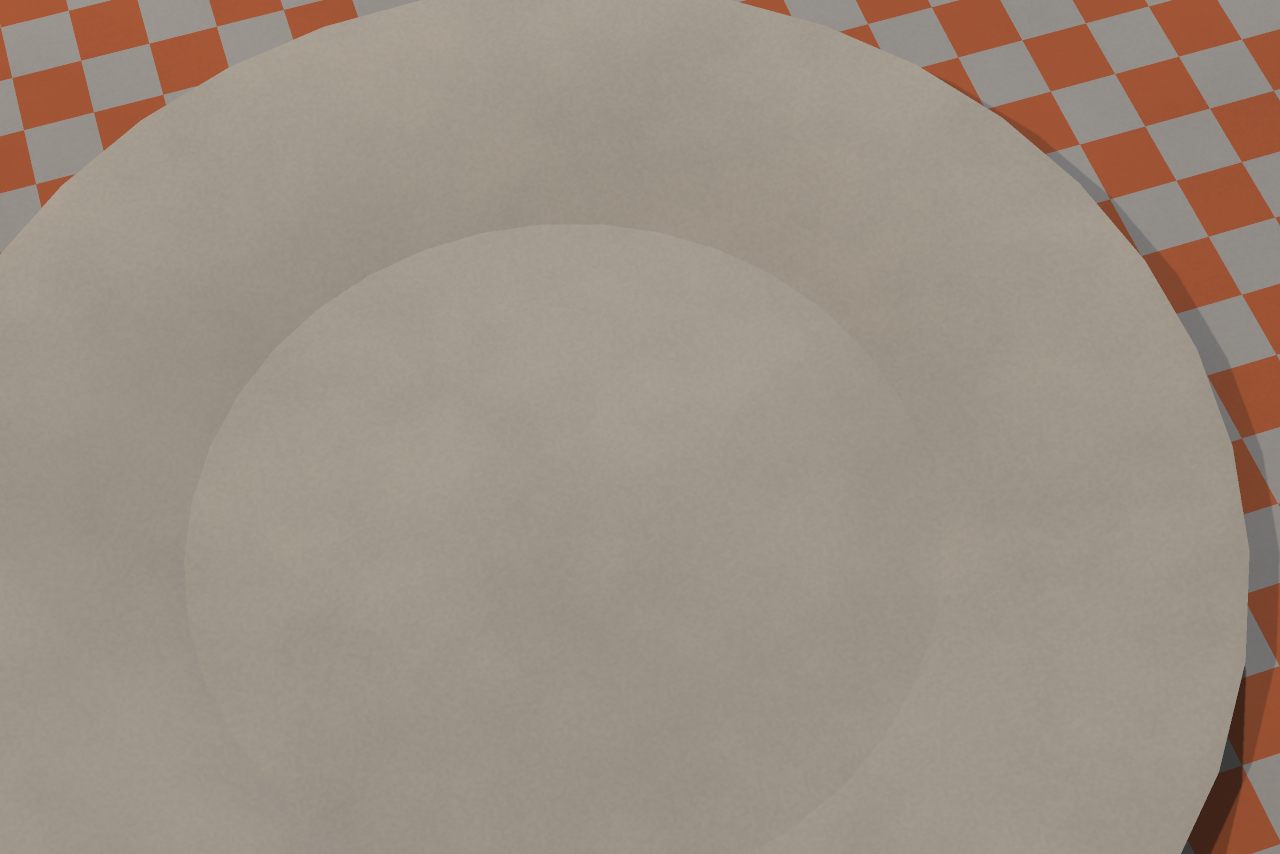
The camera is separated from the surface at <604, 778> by 31 centimeters.
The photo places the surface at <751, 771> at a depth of 31 centimeters.
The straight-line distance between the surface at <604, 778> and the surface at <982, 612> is 6 centimeters.
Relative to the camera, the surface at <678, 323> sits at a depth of 35 centimeters.
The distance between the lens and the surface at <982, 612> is 32 centimeters.
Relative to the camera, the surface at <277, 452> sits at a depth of 34 centimeters.
